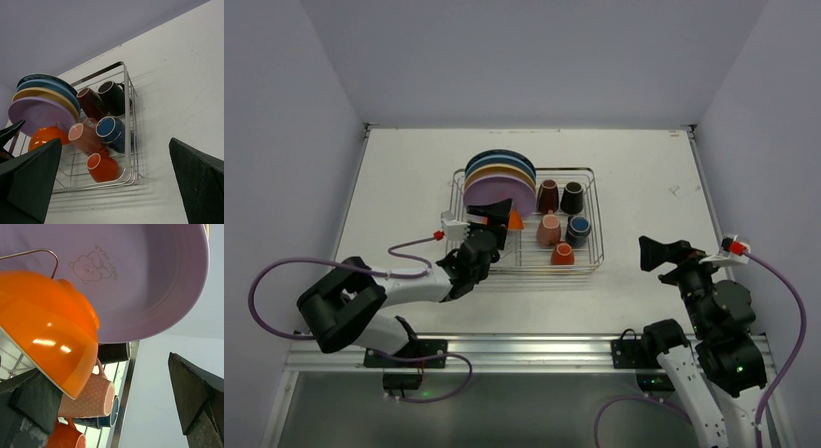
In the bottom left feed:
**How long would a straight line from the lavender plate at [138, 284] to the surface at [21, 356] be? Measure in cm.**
~16 centimeters.

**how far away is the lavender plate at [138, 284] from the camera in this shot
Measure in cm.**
~18 centimeters.

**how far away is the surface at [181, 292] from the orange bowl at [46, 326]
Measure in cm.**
~12 centimeters.

